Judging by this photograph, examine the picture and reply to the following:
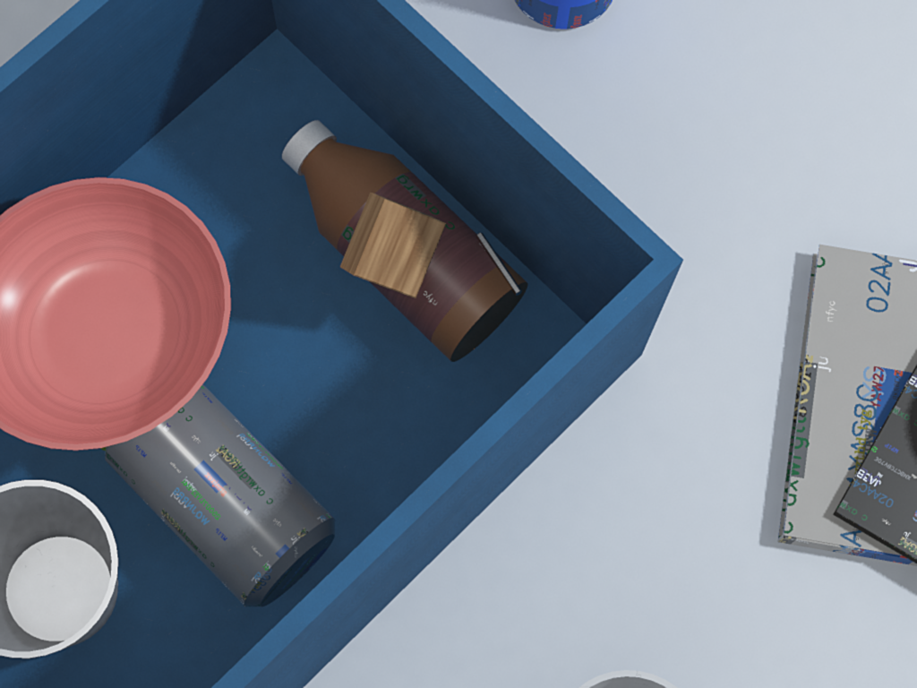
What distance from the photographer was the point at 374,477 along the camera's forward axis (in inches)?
38.26

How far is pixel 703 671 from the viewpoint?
0.95 meters

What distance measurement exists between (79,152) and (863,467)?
1.511 ft

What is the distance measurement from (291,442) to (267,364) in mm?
48

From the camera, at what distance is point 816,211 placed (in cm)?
102.2

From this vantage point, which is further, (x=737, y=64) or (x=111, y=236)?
(x=737, y=64)

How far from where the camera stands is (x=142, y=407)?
35.55 inches

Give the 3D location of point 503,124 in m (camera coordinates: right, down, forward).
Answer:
(0.022, -0.107, 0.857)

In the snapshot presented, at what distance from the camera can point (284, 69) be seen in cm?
103.7

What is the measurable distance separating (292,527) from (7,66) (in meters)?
0.27

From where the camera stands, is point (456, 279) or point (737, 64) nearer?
point (456, 279)

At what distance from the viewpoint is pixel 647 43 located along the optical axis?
1.05 meters

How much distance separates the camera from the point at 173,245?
92.5 centimetres

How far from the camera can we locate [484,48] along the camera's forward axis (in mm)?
1046

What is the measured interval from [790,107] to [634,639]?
32.7 centimetres

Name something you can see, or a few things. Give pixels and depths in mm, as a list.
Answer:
- bowl (105, 312): 929 mm

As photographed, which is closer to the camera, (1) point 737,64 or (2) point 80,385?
(2) point 80,385

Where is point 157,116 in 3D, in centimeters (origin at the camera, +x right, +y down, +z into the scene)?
(-17.2, -13.0, 100.8)
